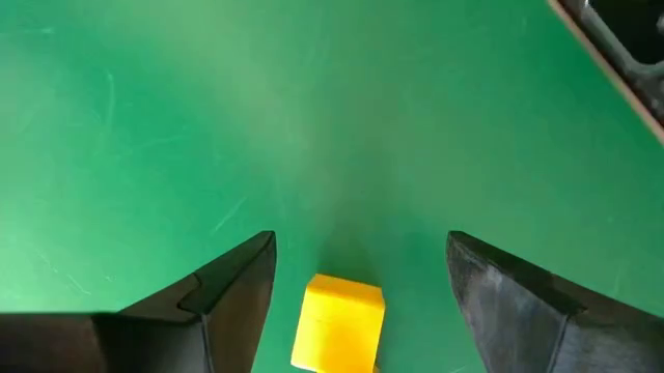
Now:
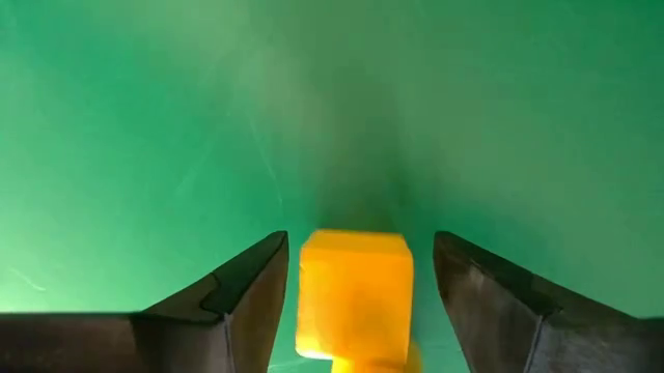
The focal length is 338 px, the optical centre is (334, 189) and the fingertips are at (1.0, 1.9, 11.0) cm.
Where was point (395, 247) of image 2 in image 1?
[374, 294]
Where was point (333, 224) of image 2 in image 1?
[330, 272]
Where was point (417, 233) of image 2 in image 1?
[393, 286]
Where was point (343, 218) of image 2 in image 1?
[339, 270]
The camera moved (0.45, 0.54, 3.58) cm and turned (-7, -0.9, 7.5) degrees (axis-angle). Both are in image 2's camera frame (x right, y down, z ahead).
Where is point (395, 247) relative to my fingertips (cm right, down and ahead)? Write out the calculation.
Same point in image 1: (374, 294)
Lens distortion: small
With the camera's turn undone = (374, 294) rotated by (7, 0.9, -7.5) degrees = (389, 244)
Shift in x = 389 - 395 = -6 px, too small to triangulate
Depth by eye ≈ 9.1 cm
Right of the camera = (x - centre x) * depth / focal length = (395 - 334) * 9.1 / 338 = 1.6 cm
Down from the camera = (y - centre y) * depth / focal length = (247 - 189) * 9.1 / 338 = 1.6 cm
Offset = (right, down, depth) - fingertips = (1.6, 1.6, 9.1) - (1.0, 1.9, 11.0) = (0.6, -0.3, -1.9) cm
Between the fingers? yes
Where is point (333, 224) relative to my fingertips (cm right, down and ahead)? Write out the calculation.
Same point in image 1: (330, 272)
Lens distortion: small
With the camera's turn undone = (330, 272) rotated by (7, 0.9, -7.5) degrees = (343, 229)
Shift in x = 343 - 333 = 10 px
Pixels from centre = 343 - 334 = 9 px
Depth = (focal length * move right - pixels from centre * move ahead) / shift = (338 * 0.45 - 9 * 3.58) / 10 = (152.1 - 32.22) / 10 = 119.88 / 10 = 12.0 cm
Right of the camera = (x - centre x) * depth / focal length = (333 - 334) * 12.0 / 338 = 0.0 cm
Down from the camera = (y - centre y) * depth / focal length = (224 - 189) * 12.0 / 338 = 1.2 cm
Offset = (right, down, depth) - fingertips = (0.0, 1.2, 12.0) - (1.0, 1.9, 11.0) = (-1.0, -0.7, 1.0) cm
Between the fingers? maybe
